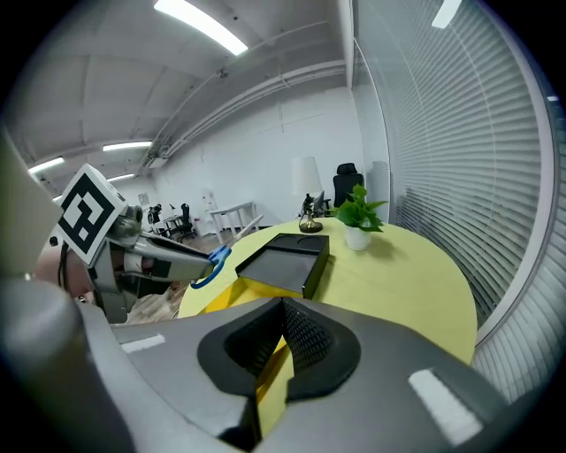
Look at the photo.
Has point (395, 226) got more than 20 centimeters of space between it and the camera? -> yes
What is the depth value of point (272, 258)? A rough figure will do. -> 40 centimeters
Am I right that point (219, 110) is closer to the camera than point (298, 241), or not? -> no
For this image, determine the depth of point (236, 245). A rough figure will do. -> 71 centimeters
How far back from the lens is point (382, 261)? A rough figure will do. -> 37 centimeters
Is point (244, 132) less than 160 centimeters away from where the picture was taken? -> no
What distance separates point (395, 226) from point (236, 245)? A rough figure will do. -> 85 centimeters
